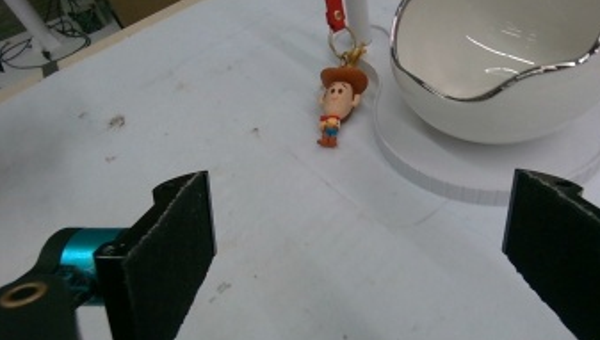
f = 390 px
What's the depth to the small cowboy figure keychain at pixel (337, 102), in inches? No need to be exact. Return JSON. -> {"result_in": 12}
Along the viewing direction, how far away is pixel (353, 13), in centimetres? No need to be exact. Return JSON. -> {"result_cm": 35}
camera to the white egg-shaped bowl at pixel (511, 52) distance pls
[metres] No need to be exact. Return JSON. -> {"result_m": 0.28}
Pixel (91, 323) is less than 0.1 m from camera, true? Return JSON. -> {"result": false}
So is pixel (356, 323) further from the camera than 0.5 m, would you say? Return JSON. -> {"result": false}
